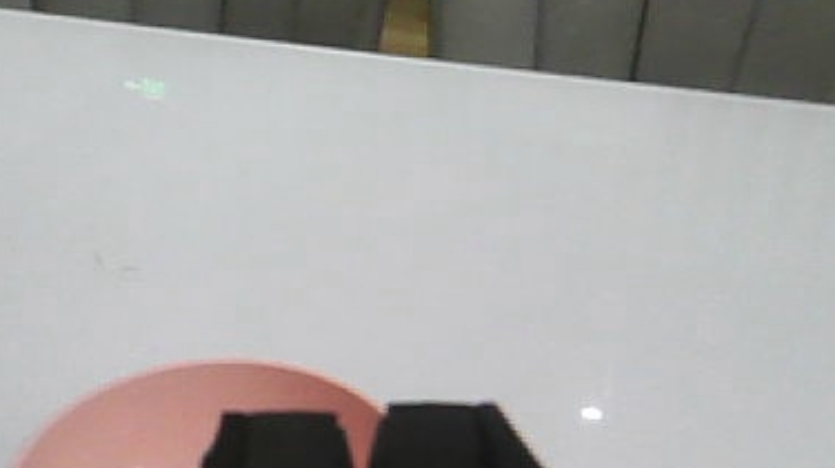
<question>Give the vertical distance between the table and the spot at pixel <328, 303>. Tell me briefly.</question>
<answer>Its height is 0.00 m.</answer>
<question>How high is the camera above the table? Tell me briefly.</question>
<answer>The camera is at 0.30 m.</answer>
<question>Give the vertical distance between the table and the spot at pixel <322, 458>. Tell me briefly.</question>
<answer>Its height is 0.24 m.</answer>
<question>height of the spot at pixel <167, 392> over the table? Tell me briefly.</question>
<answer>Its height is 0.05 m.</answer>
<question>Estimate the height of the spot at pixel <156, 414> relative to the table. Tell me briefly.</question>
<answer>It's 0.05 m up.</answer>
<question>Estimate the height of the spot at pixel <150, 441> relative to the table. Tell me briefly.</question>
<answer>Its height is 0.04 m.</answer>
